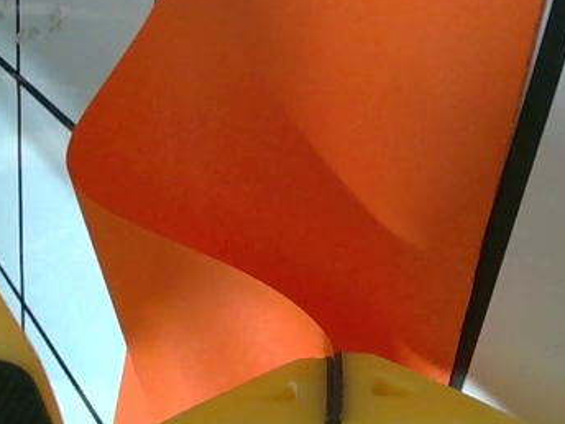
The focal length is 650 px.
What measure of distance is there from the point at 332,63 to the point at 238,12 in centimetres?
2.8

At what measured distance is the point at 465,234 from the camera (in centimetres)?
9.4

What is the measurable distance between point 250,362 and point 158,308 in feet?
0.096

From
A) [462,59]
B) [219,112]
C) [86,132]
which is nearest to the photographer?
[462,59]

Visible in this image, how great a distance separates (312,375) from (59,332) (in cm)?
19.2

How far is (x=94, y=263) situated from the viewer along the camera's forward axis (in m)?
0.213

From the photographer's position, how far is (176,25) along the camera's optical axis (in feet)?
0.460

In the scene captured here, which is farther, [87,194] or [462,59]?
[87,194]

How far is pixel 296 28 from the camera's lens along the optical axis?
112 millimetres

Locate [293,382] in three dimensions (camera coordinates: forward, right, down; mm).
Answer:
(84, 1, 21)

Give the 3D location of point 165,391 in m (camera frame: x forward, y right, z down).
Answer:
(0.164, -0.028, 0.043)

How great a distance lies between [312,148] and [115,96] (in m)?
0.061

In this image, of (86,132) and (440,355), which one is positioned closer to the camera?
(440,355)

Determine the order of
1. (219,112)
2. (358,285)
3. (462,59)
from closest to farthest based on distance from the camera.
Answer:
(462,59) < (358,285) < (219,112)

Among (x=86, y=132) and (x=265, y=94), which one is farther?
(x=86, y=132)

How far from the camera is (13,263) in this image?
11.26 inches

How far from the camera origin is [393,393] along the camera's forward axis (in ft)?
0.264

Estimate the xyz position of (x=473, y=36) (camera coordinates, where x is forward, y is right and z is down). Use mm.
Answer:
(86, 26, -24)

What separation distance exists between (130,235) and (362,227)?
0.066 meters

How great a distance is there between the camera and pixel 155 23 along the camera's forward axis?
5.70 inches

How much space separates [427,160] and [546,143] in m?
0.019

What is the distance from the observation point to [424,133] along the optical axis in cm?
9.5

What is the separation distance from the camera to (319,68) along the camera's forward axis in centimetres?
10.9
